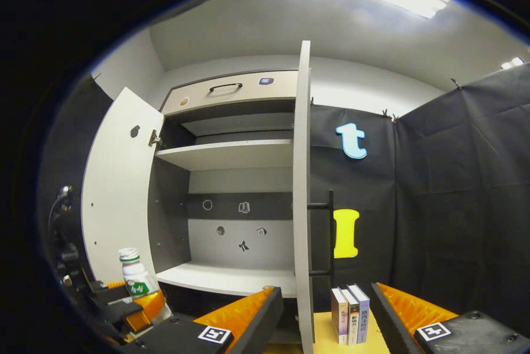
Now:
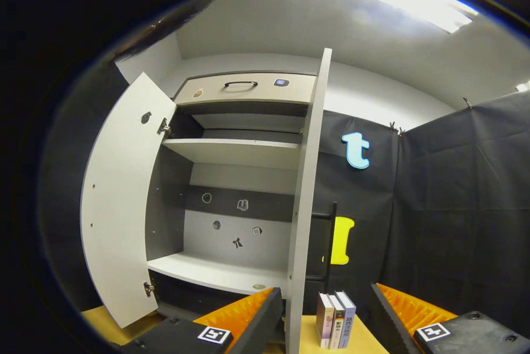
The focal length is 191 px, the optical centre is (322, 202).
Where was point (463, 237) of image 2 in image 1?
[470, 218]
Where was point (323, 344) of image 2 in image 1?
[341, 341]
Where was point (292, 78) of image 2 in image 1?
[276, 75]
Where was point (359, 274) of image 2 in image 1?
[369, 265]
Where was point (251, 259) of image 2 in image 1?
[258, 261]
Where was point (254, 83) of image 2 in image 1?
[239, 85]
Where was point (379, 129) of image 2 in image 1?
[373, 118]
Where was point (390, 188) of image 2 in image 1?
[391, 175]
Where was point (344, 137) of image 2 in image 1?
[338, 129]
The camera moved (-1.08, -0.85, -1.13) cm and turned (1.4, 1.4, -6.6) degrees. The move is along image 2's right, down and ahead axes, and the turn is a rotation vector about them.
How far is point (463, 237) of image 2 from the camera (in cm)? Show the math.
Match in image 1: (470, 218)
Lens distortion: too large to triangulate
Depth by eye ~ 69.1 cm
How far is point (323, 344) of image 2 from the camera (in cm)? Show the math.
Match in image 1: (341, 341)
Lens distortion: too large to triangulate
Depth by eye ~ 52.9 cm
